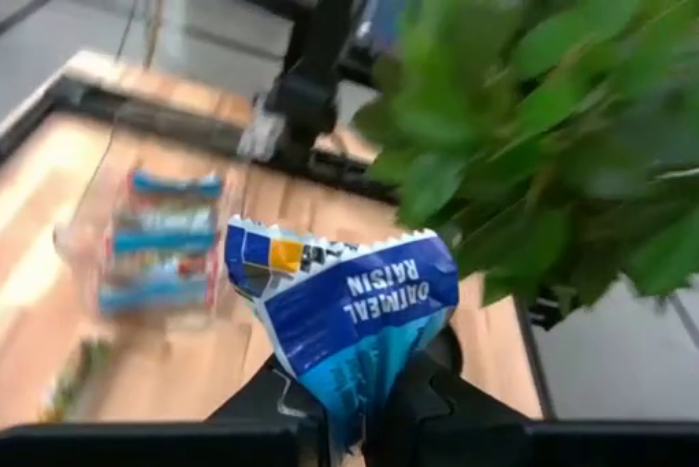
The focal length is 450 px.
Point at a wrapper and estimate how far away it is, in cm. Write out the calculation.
Position in the image: (354, 308)
Edge pixels: (274, 345), (445, 247)
Span in the image = sqrt((445 - 274)^2 + (345 - 247)^2) = 197 px
Real span ≈ 3.4 cm
Distance from the camera = focal length * real span / span in the image = 450 * 3.4 / 197 = 7.8 cm
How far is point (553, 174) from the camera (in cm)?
17.5
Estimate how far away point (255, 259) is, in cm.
7.4
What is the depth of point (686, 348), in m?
1.797
